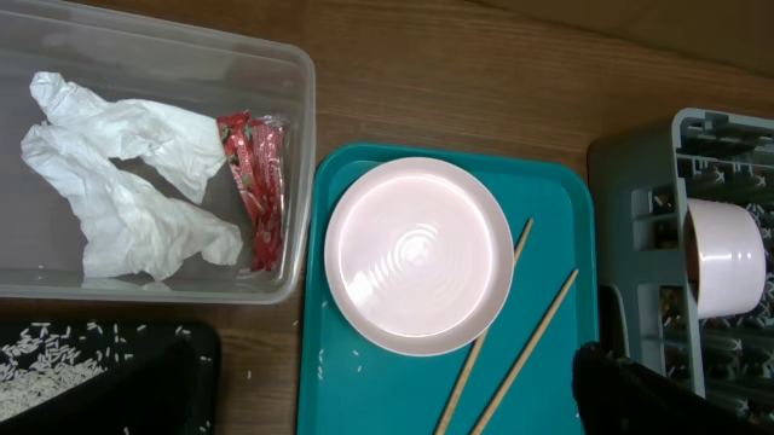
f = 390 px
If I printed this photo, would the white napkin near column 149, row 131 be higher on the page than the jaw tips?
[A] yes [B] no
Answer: A
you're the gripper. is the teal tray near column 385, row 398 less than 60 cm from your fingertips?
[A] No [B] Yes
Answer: B
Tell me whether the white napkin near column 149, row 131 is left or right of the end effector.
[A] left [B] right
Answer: A
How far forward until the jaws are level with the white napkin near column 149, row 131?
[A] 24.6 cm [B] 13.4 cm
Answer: A
